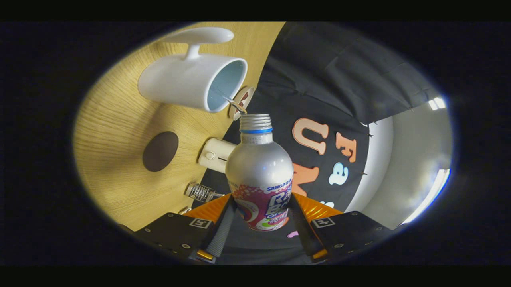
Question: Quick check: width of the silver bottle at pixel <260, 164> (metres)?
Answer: about 0.059 m

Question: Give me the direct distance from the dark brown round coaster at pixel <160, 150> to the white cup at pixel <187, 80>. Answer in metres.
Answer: about 0.155 m

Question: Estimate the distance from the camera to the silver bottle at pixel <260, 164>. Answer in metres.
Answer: about 0.099 m

